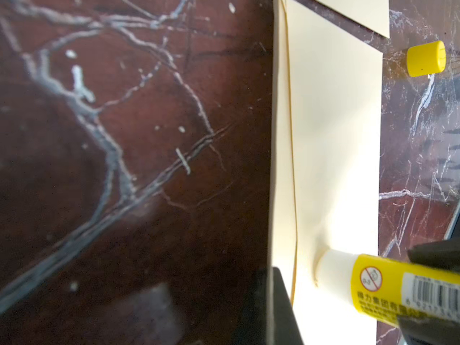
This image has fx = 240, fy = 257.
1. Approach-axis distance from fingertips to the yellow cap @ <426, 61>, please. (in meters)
0.157 m
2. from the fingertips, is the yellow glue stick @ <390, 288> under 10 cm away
Yep
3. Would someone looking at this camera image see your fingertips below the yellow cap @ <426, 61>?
Yep
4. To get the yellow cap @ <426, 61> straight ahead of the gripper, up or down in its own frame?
Up
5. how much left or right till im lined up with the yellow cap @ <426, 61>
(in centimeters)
14.1 cm to the right
